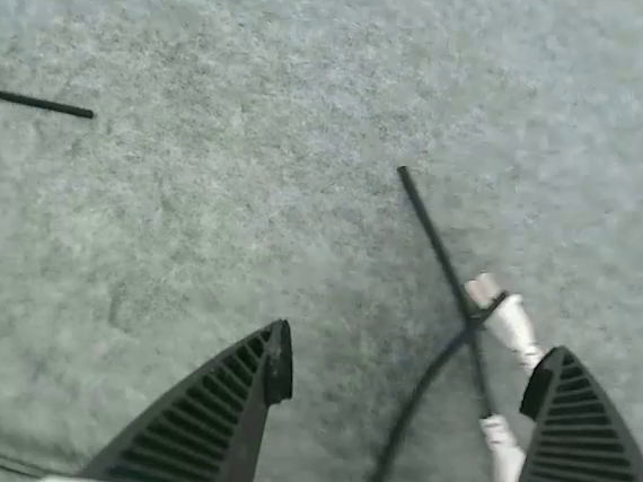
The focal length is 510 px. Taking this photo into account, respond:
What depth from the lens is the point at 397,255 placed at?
0.248 metres

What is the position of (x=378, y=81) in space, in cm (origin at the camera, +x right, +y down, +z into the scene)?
(3.1, -8.7, 27.9)

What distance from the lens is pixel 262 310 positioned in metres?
0.221

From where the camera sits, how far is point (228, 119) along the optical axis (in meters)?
0.246

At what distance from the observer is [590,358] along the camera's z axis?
0.260 m

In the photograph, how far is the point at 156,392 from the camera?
0.199 meters

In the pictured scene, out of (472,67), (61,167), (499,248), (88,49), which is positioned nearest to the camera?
(61,167)

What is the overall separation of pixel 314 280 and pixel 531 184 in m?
0.143

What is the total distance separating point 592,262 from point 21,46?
0.998 ft

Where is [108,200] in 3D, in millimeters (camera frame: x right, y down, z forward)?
(-90, -17, 218)

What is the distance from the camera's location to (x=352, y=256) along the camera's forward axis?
0.790ft

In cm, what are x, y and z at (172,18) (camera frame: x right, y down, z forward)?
(-7.4, -11.0, 25.6)

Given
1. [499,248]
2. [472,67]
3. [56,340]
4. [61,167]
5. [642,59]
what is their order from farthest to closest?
1. [642,59]
2. [472,67]
3. [499,248]
4. [61,167]
5. [56,340]

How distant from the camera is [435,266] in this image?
0.826 ft

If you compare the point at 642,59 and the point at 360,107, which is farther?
the point at 642,59

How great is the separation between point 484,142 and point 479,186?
2.9 cm

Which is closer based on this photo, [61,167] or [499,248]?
[61,167]

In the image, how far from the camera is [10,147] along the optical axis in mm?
214

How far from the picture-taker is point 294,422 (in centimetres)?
21.0

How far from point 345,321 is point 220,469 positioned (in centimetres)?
14.9

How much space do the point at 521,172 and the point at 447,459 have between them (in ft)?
0.528

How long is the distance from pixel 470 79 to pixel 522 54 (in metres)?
0.048

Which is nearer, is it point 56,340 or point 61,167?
point 56,340
